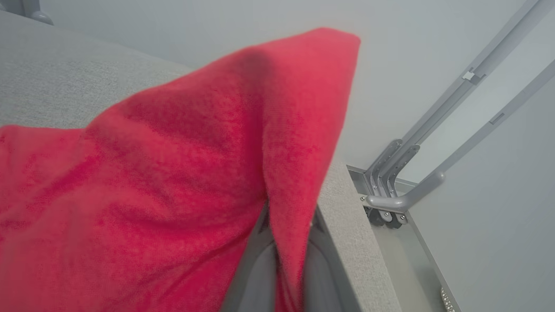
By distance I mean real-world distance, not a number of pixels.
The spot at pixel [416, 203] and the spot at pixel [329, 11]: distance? 0.622m
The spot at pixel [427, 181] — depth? 0.776m or so.
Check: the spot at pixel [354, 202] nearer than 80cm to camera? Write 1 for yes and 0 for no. 1
